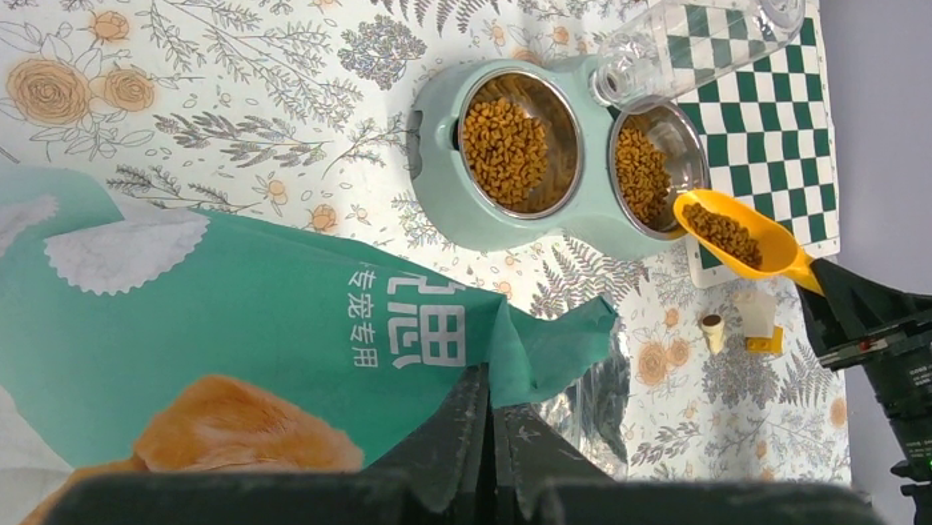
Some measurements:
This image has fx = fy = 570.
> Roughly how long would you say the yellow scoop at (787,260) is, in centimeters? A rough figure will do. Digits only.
15
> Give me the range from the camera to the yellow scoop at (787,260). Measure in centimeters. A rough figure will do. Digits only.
53
